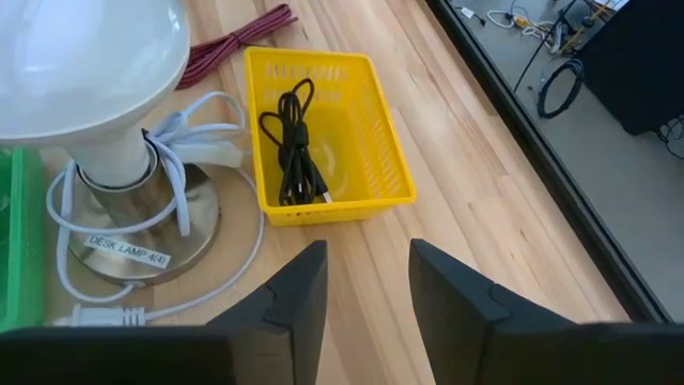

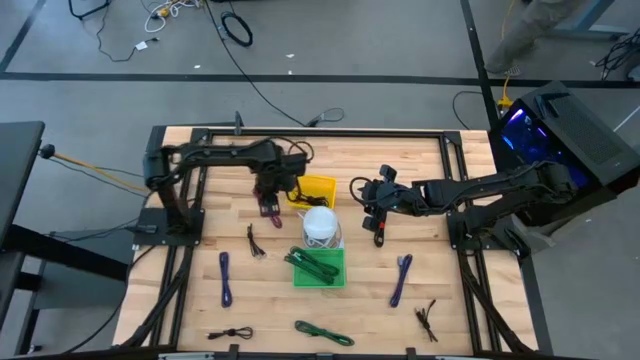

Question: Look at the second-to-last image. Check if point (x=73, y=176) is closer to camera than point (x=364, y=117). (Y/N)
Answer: Y

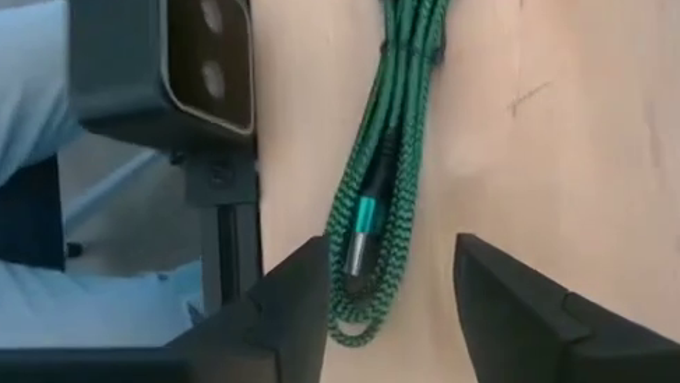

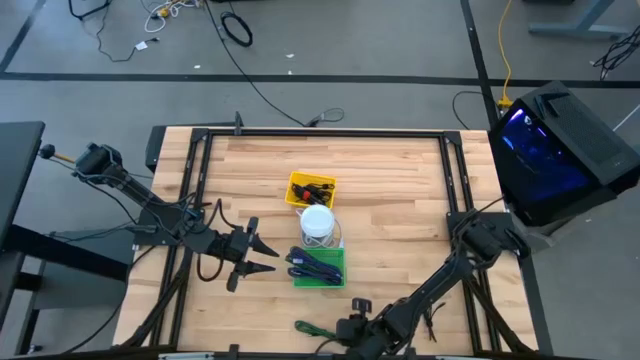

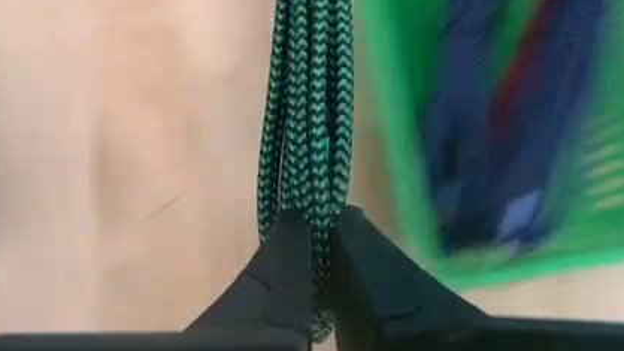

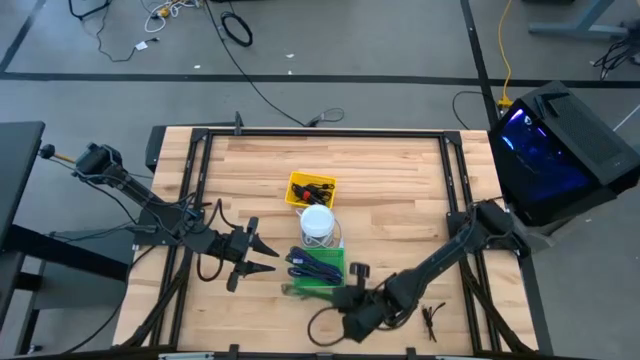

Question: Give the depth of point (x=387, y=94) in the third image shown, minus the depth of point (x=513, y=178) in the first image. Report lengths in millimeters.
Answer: -236 millimetres

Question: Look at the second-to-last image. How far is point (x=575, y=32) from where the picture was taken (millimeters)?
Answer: 165 millimetres

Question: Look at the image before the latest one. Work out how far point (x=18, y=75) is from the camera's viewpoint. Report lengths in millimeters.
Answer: 201 millimetres

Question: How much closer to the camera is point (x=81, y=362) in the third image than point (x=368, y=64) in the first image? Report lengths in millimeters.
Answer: 274 millimetres

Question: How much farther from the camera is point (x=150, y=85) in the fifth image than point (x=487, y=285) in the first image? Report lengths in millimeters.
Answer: 134 millimetres

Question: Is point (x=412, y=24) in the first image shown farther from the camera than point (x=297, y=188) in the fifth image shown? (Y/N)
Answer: Y

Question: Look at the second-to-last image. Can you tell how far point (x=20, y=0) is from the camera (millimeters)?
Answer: 206 millimetres

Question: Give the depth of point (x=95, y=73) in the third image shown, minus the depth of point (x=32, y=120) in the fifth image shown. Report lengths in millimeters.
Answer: -108 millimetres

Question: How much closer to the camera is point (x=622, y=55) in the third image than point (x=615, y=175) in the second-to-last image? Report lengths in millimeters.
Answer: 80 millimetres

